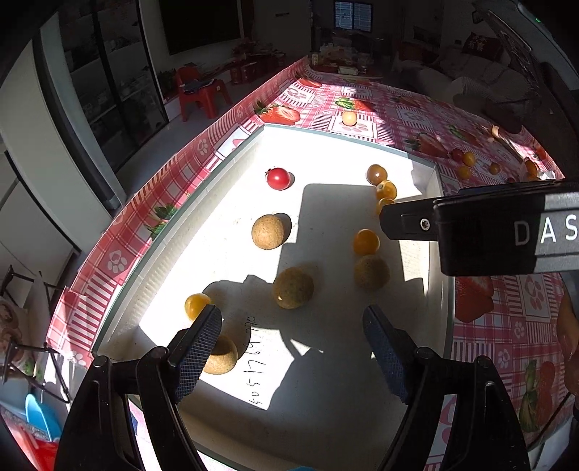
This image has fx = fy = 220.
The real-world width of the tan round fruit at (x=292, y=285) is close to 1.0 inches.
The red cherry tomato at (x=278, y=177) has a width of 0.9 inches.
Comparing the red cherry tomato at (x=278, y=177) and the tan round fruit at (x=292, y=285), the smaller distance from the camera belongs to the tan round fruit.
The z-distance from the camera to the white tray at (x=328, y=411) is 4.2 inches.
